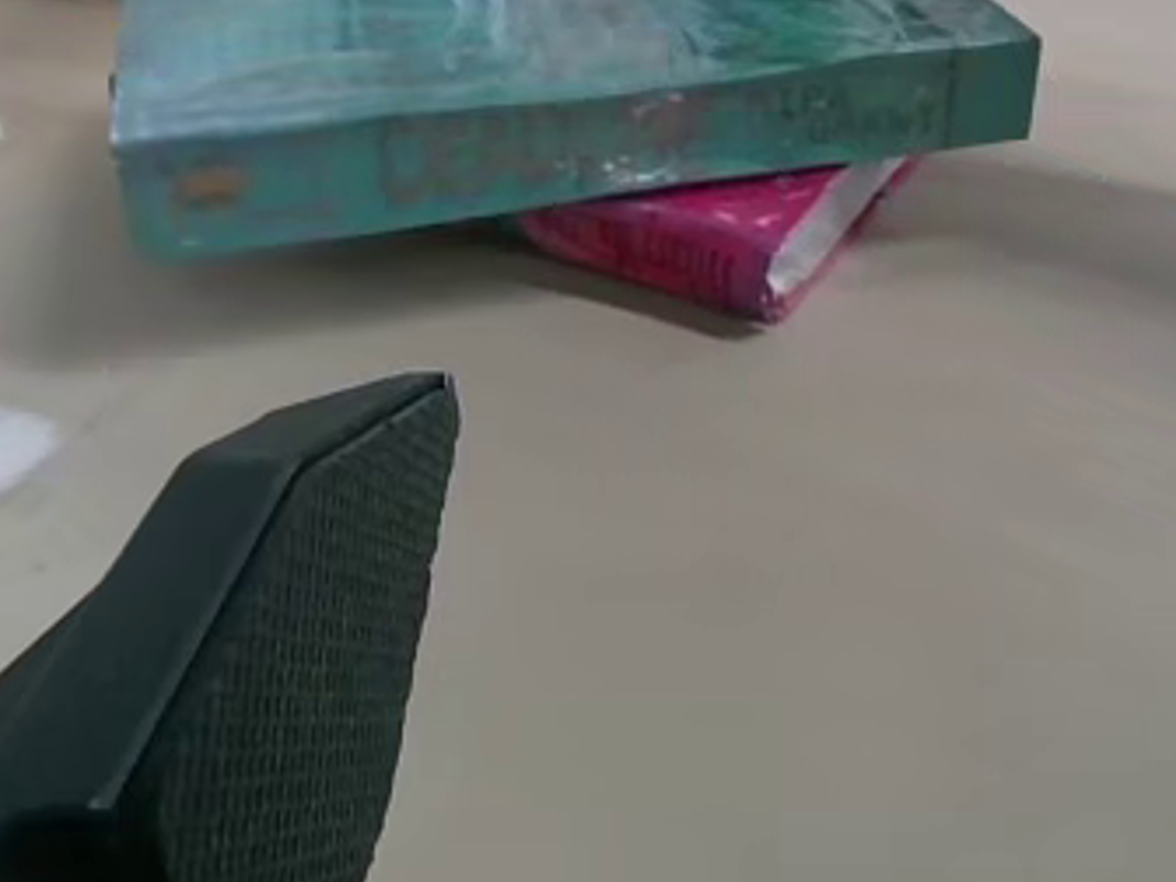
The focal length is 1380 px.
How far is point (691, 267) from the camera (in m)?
0.349
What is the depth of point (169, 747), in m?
0.060
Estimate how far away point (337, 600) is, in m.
0.079
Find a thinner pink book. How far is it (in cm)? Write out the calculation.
Position in the image: (708, 229)
Endpoints: (716, 185), (732, 316)
Size in the image = √((732 - 716)² + (316 - 185)²) = 132 px
True size ≈ 3.5 cm
Depth = focal length × true size / size in the image = 1380 × 3.5 / 132 = 36.6 cm
